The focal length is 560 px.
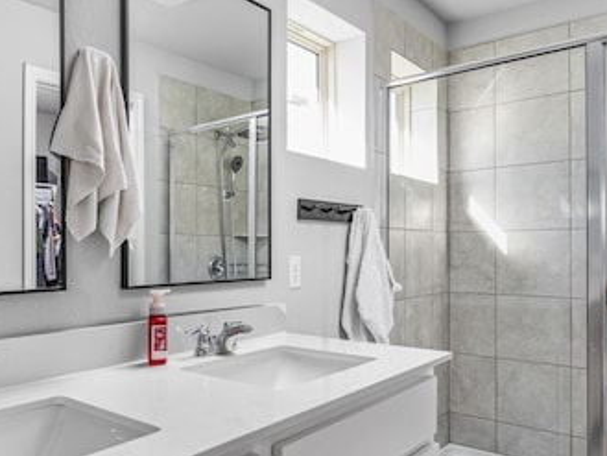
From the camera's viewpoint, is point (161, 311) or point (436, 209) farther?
point (436, 209)

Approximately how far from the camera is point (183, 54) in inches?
60.9

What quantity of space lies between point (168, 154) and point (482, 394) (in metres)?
1.91

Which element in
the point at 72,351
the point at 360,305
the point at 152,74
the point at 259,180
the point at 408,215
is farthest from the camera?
the point at 408,215

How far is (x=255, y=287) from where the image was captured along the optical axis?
5.90 ft

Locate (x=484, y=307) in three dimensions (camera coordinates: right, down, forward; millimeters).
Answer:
(786, 362, 2647)

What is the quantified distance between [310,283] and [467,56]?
6.08 feet

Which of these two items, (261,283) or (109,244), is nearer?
(109,244)

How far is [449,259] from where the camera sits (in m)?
2.72

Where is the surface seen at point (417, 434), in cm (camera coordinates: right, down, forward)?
(28, 52, 144)

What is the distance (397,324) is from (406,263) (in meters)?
0.29

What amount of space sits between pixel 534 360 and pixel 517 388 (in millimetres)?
147

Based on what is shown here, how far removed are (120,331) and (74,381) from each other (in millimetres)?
188

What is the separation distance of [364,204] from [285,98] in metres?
0.71

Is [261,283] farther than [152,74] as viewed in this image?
Yes

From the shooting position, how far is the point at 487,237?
2616 mm

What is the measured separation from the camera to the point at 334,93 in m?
2.55

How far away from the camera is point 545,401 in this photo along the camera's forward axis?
2.50 metres

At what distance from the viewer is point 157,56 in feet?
4.77

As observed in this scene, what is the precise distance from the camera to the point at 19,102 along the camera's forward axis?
1.12m

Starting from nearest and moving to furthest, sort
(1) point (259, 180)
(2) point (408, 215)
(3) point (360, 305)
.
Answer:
(1) point (259, 180), (3) point (360, 305), (2) point (408, 215)

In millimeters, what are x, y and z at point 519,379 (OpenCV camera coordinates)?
(911, 661, 2566)

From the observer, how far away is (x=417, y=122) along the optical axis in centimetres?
271
